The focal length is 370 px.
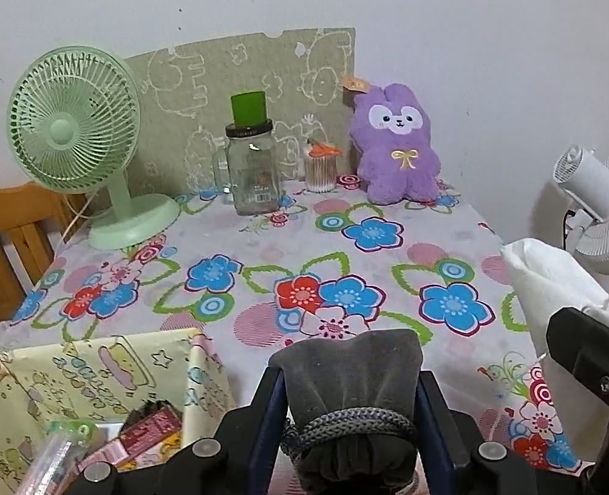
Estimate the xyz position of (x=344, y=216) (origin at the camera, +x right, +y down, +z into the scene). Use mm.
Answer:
(60, -47, 559)

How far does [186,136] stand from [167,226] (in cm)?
18.5

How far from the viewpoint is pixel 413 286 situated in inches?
15.85

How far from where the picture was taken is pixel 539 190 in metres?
0.752

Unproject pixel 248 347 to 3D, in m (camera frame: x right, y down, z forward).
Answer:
(-0.055, 0.095, 0.347)

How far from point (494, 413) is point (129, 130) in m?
0.533

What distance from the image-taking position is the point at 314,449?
90 millimetres

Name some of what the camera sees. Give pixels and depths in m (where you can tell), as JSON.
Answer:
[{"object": "flowered tablecloth", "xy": [282, 246], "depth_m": 0.500}, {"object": "cotton swab holder", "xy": [322, 170], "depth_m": 0.628}, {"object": "purple plush bunny", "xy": [397, 143], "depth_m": 0.566}, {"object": "green desk fan", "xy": [75, 131], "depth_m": 0.408}, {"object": "yellow patterned fabric box", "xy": [8, 404]}, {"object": "grey drawstring pouch", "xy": [351, 380], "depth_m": 0.105}]

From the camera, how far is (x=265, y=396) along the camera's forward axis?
0.100m

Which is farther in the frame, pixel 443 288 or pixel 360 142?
pixel 360 142

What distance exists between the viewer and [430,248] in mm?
466

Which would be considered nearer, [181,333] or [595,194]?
[181,333]

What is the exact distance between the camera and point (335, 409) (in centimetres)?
9.8

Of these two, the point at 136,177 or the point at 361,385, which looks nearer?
the point at 361,385

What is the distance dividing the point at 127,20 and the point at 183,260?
0.459 meters

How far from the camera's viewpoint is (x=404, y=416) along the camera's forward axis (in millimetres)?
96

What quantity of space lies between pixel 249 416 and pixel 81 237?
0.656 metres

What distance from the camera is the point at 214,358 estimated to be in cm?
23.5
